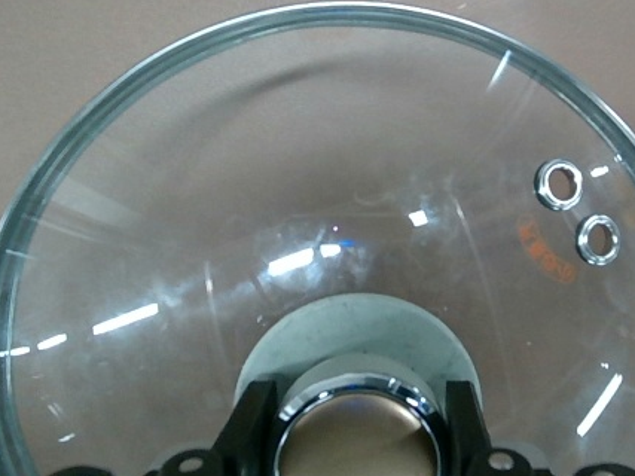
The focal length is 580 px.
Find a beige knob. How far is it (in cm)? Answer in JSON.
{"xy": [356, 455], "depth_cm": 13.2}
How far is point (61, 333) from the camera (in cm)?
23.9
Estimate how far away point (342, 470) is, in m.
0.131
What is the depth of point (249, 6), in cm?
25.7
